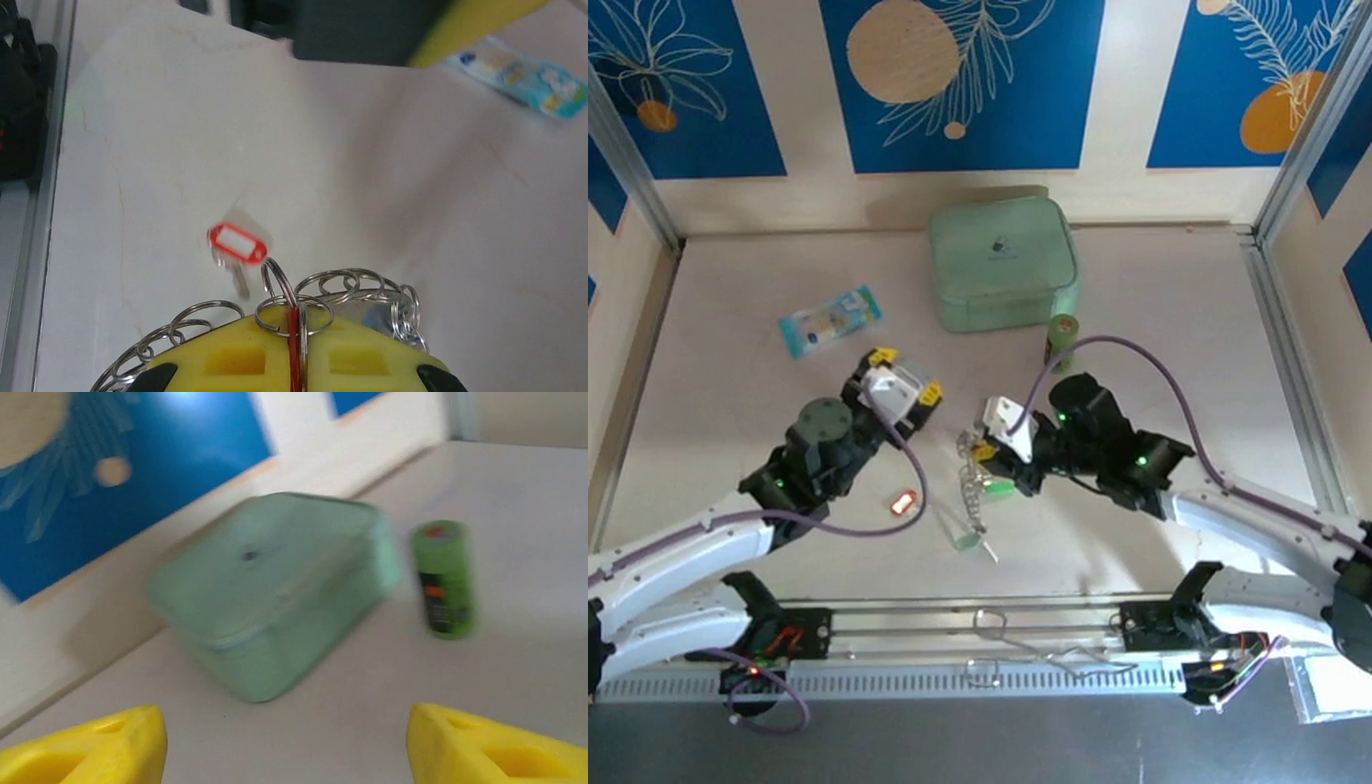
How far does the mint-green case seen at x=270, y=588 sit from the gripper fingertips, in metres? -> 0.314 meters.
